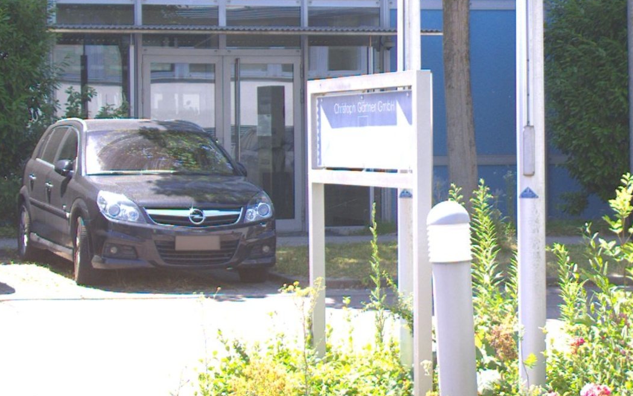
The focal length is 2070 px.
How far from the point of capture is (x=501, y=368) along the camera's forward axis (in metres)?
8.82

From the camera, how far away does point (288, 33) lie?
27487 mm

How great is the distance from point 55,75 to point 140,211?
6900 mm

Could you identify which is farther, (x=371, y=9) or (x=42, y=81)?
(x=371, y=9)

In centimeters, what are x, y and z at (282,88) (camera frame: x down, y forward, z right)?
(-178, 3387, -56)

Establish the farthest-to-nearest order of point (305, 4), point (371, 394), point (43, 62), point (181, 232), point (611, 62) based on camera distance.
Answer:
point (305, 4), point (611, 62), point (43, 62), point (181, 232), point (371, 394)

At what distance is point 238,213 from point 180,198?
1.84ft

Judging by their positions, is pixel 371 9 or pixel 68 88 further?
pixel 371 9

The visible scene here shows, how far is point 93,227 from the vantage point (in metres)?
18.8

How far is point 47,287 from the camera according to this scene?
18197mm

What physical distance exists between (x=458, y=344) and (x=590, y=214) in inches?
777

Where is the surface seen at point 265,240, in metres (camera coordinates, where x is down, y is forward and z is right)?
(0.37, 18.05, -0.45)

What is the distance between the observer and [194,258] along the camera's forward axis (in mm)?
18049

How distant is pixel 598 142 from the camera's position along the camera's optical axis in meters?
26.7

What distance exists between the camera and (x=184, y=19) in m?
33.4

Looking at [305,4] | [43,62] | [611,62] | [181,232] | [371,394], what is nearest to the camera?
[371,394]

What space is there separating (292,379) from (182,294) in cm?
941

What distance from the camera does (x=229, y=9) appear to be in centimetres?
3335

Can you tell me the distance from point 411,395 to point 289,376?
0.71m

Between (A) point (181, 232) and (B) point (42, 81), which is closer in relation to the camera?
(A) point (181, 232)

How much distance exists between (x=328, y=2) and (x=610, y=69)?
463 centimetres

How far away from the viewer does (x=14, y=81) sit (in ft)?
78.6

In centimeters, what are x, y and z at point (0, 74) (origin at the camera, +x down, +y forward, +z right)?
(-140, 2373, -361)
